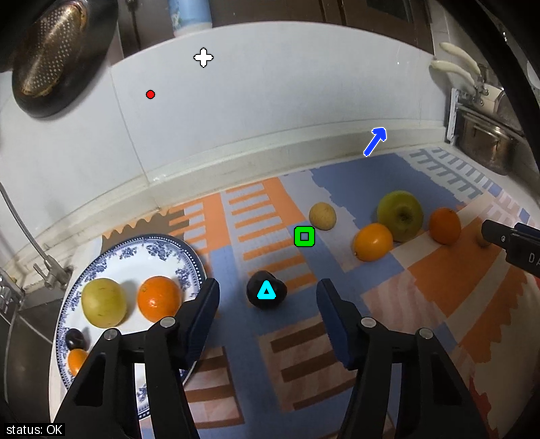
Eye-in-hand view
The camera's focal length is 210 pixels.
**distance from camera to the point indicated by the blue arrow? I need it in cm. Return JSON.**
{"answer_cm": 32.1}

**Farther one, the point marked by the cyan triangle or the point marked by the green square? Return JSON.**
{"answer": "point marked by the green square"}

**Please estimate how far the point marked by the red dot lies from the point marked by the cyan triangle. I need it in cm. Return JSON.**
{"answer_cm": 28.1}

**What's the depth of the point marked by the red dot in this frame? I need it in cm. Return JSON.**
{"answer_cm": 20.3}

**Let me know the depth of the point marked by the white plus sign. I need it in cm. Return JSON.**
{"answer_cm": 19.5}

